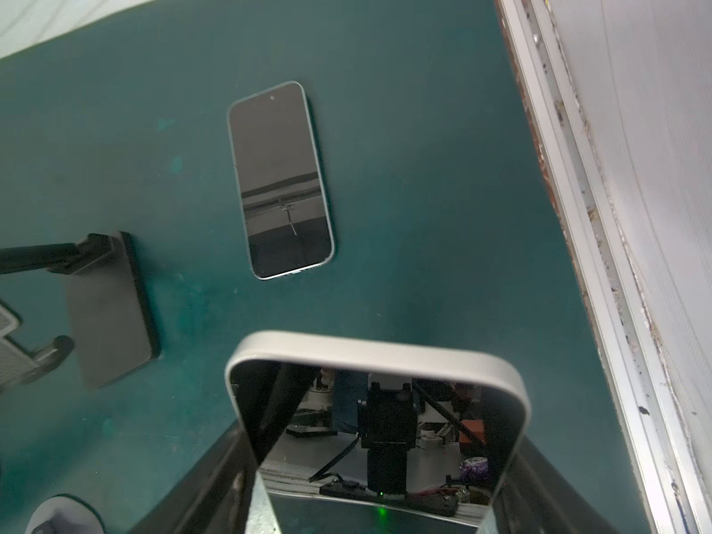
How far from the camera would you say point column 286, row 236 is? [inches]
9.4 in
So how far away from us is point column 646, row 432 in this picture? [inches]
8.3 in
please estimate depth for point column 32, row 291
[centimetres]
30.3 cm
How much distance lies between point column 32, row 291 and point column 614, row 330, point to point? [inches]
19.5 in
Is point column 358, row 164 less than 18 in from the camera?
yes
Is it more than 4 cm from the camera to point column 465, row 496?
yes
